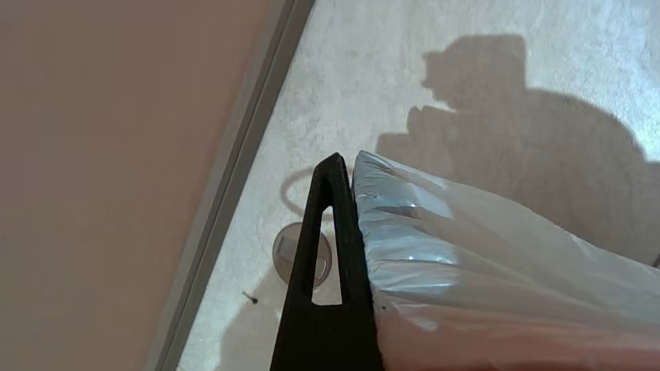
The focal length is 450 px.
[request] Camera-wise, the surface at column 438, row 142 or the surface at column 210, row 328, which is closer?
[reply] The surface at column 438, row 142.
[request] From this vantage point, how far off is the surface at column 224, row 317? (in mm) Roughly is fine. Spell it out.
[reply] Three hundred eighty-three millimetres.
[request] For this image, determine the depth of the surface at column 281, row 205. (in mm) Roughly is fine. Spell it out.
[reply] Three hundred fifty millimetres.
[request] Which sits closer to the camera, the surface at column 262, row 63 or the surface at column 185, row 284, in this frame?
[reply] The surface at column 262, row 63.
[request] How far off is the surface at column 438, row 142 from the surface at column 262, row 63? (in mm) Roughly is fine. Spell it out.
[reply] One hundred thirty-six millimetres.
